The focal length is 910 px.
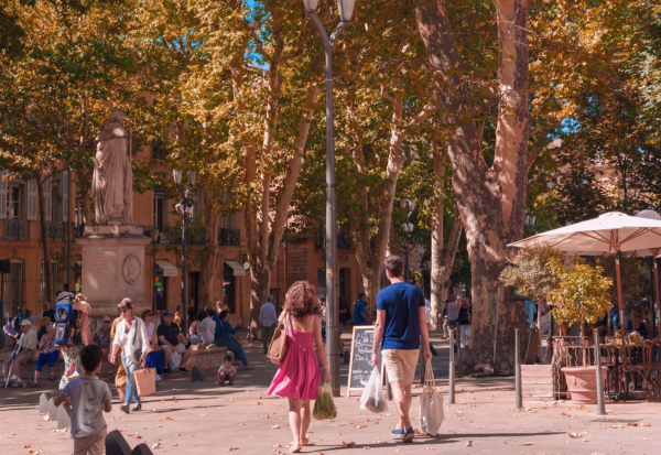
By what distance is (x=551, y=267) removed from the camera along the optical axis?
1327cm

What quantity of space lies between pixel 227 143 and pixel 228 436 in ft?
56.7

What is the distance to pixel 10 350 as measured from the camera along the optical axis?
24906mm

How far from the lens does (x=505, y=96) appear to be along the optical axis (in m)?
16.6

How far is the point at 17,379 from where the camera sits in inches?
671

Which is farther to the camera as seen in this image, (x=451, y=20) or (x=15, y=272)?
(x=15, y=272)

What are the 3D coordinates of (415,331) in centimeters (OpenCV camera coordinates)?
(87, 106, 924)

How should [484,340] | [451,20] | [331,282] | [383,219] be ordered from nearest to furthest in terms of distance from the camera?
[331,282] < [484,340] < [451,20] < [383,219]

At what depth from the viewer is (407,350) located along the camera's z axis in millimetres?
9195

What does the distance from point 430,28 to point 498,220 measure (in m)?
3.84

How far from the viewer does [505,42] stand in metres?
16.5

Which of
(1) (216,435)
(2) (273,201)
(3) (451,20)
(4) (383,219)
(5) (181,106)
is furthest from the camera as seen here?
(2) (273,201)

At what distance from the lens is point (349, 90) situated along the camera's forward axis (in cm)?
2128

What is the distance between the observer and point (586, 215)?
108 ft

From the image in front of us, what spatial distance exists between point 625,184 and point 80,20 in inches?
768

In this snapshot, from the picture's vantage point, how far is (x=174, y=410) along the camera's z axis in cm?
1270

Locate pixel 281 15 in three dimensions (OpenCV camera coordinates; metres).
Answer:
(-1.18, -5.10, 21.81)

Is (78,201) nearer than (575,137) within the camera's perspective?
No

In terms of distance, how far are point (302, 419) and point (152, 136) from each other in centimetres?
2555

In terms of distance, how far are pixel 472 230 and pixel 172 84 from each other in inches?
683

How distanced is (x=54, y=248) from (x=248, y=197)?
49.2 ft

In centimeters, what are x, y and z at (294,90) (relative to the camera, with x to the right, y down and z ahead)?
(-108, -413, 2736)

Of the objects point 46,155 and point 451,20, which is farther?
point 46,155
